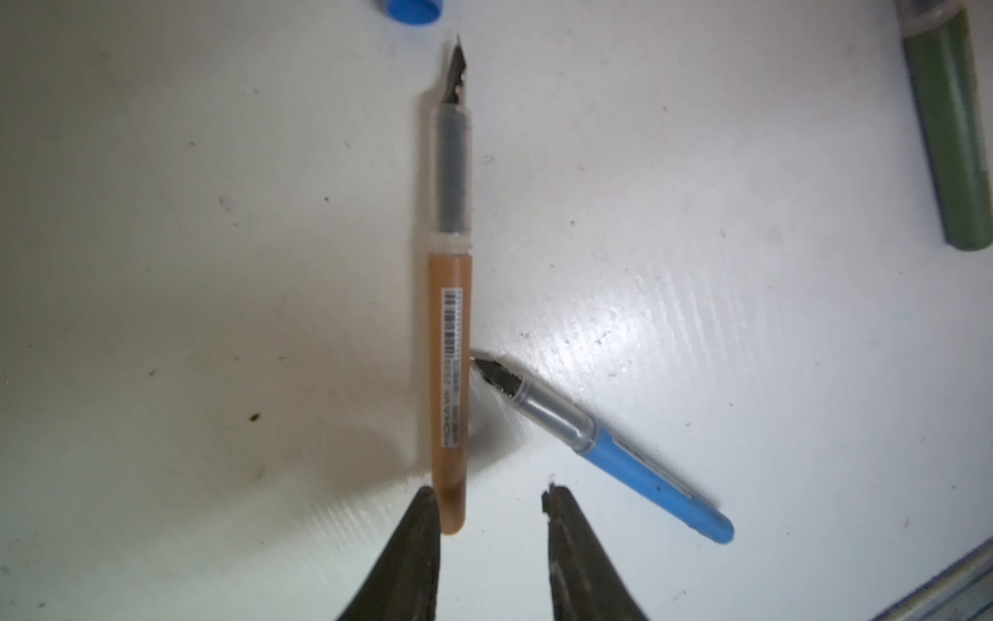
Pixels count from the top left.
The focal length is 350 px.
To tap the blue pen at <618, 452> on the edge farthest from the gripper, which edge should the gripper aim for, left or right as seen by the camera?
Right
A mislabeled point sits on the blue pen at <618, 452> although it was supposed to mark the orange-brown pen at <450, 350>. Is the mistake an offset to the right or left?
Right
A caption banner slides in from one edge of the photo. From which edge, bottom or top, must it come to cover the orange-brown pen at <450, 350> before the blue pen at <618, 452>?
Top
